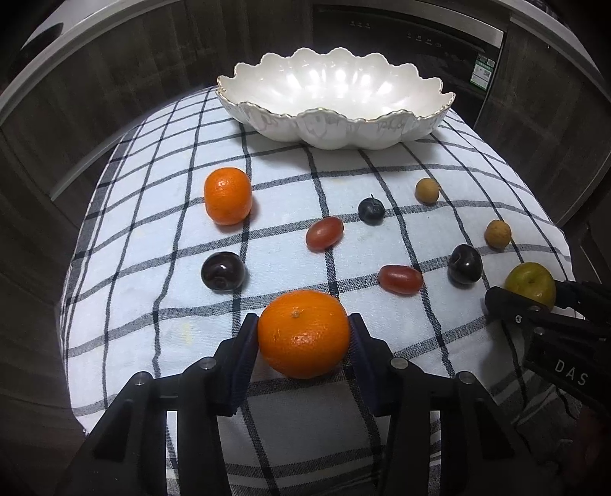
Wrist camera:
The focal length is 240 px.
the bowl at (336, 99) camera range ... 0.281 m.
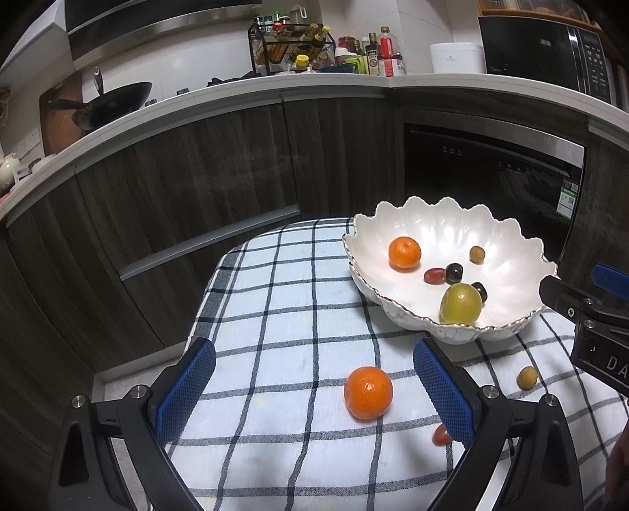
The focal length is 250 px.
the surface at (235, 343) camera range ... 0.261 m.
